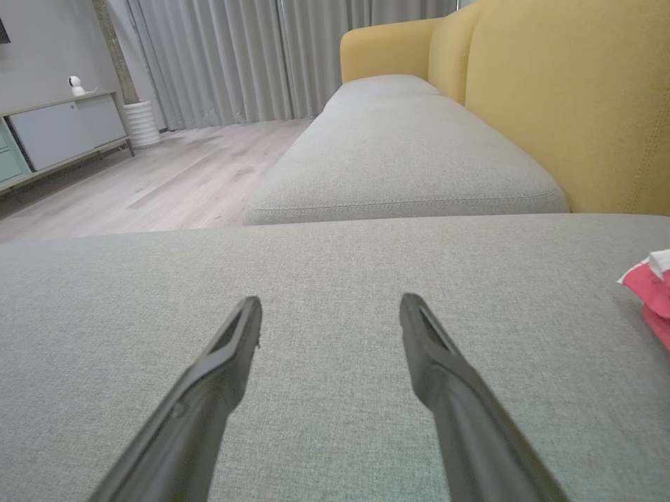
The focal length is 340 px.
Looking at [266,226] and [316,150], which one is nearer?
[266,226]

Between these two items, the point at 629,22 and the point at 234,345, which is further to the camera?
the point at 629,22

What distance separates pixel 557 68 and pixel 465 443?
2.534 ft

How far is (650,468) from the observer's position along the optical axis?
5.57 inches

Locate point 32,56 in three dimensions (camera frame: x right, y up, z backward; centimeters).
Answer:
(-204.1, 131.8, -227.7)

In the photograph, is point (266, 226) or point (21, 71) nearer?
point (266, 226)

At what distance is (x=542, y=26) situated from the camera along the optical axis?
0.710 meters

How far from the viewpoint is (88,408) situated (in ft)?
0.626

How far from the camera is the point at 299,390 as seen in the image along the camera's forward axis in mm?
189

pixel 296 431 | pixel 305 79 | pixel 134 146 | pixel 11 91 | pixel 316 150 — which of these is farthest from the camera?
pixel 305 79

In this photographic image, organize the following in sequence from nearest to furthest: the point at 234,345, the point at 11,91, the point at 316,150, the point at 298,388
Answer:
the point at 234,345
the point at 298,388
the point at 316,150
the point at 11,91

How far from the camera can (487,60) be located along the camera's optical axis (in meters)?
1.099

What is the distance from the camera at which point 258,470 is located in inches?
6.08

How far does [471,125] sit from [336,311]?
0.756 m

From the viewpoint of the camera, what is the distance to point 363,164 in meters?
0.637

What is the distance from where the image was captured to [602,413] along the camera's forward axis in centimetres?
16.5

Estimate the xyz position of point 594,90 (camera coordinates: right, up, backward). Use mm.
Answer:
(384, 238, -524)

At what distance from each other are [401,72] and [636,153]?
2318 mm

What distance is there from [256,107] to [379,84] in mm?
2029

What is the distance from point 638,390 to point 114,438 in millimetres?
282

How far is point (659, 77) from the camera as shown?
0.414 meters

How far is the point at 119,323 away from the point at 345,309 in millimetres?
175

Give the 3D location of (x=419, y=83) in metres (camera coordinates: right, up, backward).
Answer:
(0.433, 0.857, -1.837)
